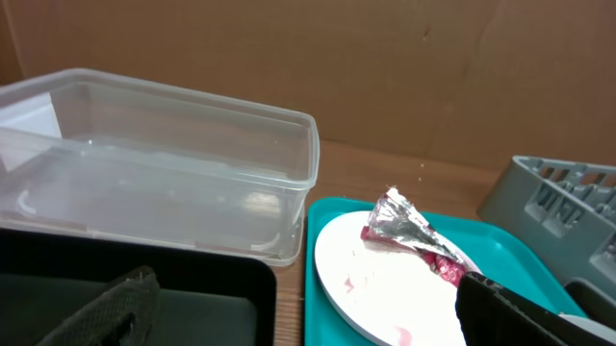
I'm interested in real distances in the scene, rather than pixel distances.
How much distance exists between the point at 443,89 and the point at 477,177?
0.19 metres

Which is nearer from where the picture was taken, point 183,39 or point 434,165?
point 183,39

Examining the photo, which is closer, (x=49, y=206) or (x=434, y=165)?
(x=49, y=206)

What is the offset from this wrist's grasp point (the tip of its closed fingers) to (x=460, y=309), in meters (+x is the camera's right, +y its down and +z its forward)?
(0.047, 0.008, -0.001)

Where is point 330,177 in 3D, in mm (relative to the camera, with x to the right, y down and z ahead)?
(34, 5, 497)

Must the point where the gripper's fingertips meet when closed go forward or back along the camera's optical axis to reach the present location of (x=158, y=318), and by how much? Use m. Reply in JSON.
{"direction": "forward", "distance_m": 0.148}

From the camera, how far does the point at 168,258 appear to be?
0.837 feet

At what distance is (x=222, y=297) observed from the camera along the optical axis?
10.70 inches

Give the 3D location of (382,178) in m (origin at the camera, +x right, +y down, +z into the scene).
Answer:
(0.125, 0.007, 0.532)

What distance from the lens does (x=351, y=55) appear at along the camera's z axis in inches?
21.41

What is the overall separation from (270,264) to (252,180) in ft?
0.32

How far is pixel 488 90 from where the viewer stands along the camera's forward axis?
59.1cm

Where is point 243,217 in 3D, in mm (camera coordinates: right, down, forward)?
(-64, 43, 307)

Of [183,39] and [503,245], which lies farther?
[183,39]

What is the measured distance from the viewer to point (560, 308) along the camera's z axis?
1.131 feet

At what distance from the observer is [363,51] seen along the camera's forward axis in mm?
541

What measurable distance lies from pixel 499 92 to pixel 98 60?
2.384 feet

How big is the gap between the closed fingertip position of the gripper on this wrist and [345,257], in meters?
0.25

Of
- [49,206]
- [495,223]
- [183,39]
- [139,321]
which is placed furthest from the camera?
[183,39]

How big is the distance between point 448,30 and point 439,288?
0.43 m

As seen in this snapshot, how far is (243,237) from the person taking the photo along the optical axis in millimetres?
314

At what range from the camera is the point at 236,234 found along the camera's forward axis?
31.2cm

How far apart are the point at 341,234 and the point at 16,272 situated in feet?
0.96

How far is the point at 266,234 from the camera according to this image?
0.32 metres

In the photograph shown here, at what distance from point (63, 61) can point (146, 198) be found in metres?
0.41

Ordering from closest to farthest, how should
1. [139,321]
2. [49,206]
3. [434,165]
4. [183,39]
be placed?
[139,321] < [49,206] < [183,39] < [434,165]

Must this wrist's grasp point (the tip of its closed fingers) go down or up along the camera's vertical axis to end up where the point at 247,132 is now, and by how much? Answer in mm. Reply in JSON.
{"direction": "up", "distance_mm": 91}
